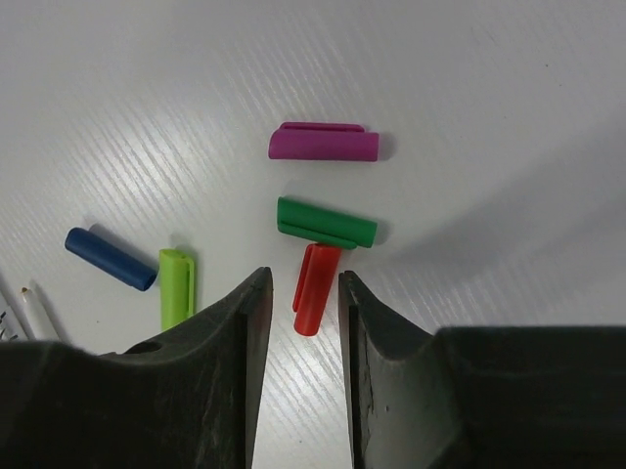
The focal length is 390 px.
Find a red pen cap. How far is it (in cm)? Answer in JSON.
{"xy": [320, 263], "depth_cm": 15.6}
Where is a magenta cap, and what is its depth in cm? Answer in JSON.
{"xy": [298, 141], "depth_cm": 14.5}
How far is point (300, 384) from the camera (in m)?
0.179
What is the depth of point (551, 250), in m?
0.147
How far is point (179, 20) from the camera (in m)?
0.151
